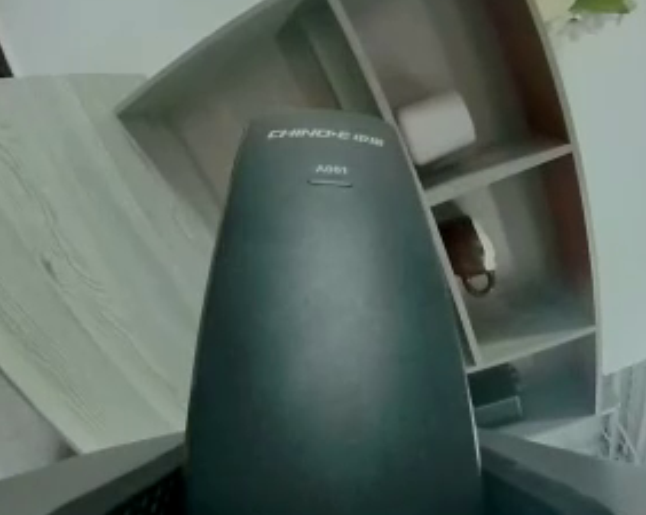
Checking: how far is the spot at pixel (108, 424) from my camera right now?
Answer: 0.284 meters
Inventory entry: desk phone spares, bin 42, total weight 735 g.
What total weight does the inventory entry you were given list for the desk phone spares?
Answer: The total weight listed is 735 g.
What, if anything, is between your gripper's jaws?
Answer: A dark grey telephone handset is between the jaws.
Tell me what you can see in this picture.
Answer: A dark grey handset fills the middle of the view, in front of a shelf unit with a white cylindrical object and a brown mug, beside a pale wood-grain surface.
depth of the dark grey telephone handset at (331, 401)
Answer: 0.081 meters
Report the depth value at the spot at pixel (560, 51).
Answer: 0.436 meters
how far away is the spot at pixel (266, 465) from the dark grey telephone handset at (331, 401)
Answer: 0.022 meters
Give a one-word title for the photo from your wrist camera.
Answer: Handset
